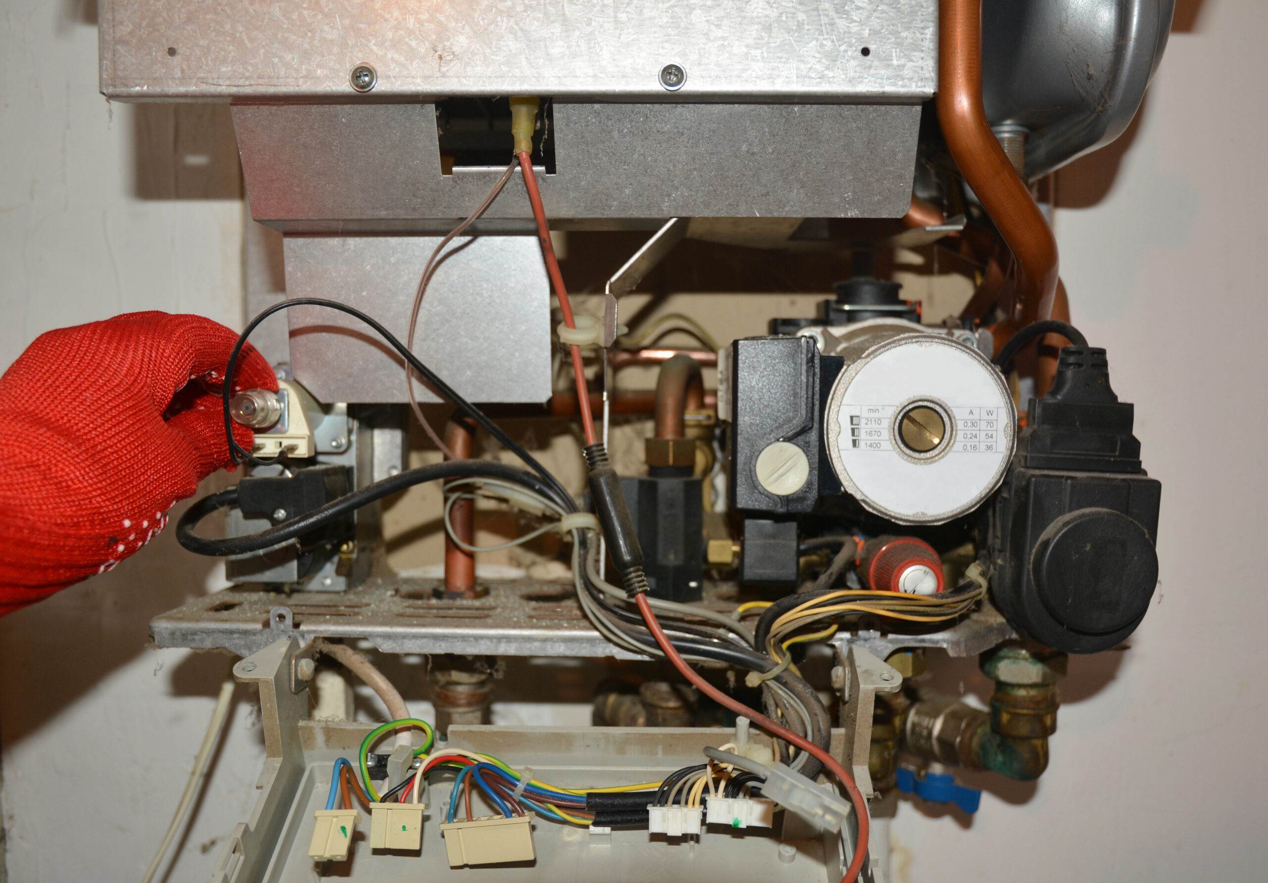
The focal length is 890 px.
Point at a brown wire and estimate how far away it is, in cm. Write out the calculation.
Location: (425, 286)
Edge pixels: (415, 416), (511, 160)
Size in the image = √((511 - 415)² + (416 - 160)²) = 273 px
Real size ≈ 12.8 cm
Depth = focal length × real size / size in the image = 890 × 12.8 / 273 = 41.7 cm
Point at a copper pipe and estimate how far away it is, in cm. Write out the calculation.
Location: (460, 519)
Edge pixels: (460, 418), (460, 597)
Size in the image = 597 - 418 = 179 px
Real size ≈ 9.4 cm
Depth = focal length × real size / size in the image = 890 × 9.4 / 179 = 46.7 cm
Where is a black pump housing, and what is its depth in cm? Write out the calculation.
Location: (1077, 517)
Edge pixels: (1072, 651), (1084, 347)
Size in the image = √((1084 - 1072)² + (651 - 347)²) = 304 px
Real size ≈ 12.5 cm
Depth = focal length × real size / size in the image = 890 × 12.5 / 304 = 36.6 cm
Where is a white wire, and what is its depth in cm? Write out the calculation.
Location: (194, 774)
Edge pixels: (148, 881), (232, 680)
Size in the image = √((232 - 148)² + (881 - 680)²) = 218 px
Real size ≈ 11.3 cm
Depth = focal length × real size / size in the image = 890 × 11.3 / 218 = 46.1 cm
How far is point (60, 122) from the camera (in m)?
0.520
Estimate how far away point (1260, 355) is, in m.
0.527
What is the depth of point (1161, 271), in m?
0.528
